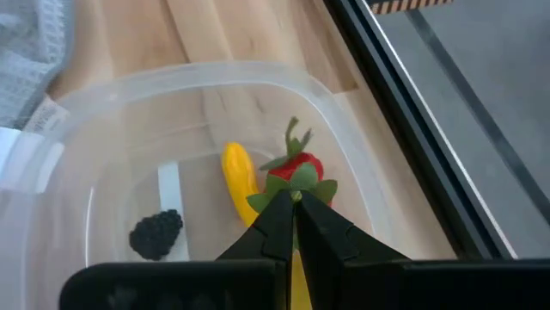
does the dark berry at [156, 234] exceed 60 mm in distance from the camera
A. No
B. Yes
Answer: B
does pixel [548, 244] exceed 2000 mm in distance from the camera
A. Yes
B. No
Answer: B
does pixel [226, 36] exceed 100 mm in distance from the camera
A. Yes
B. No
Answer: A
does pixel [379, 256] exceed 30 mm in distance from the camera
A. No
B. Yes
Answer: B
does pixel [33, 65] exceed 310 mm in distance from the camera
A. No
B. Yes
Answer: A
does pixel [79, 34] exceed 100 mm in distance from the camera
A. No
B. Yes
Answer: B
